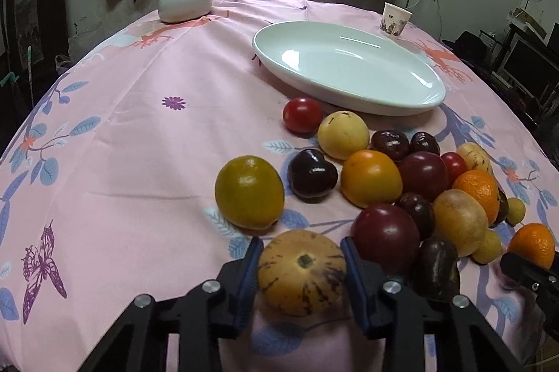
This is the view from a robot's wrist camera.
In the camera image, which one lacks the other on its left side: the tan striped melon-like fruit at (x=302, y=272) or the paper cup? The tan striped melon-like fruit.
Which direction, right or left, should a viewer glance to move from the green-yellow citrus over to the paper cup in this picture? Right.
Using top-left origin pixel coordinates, which of the green-yellow citrus or the tan striped melon-like fruit at (x=302, y=272) has the minimum vertical coordinate? The green-yellow citrus.
Would pulling the lidded white ceramic pot at (x=185, y=2) to the right bring it closer to the centre of the photo? Yes.
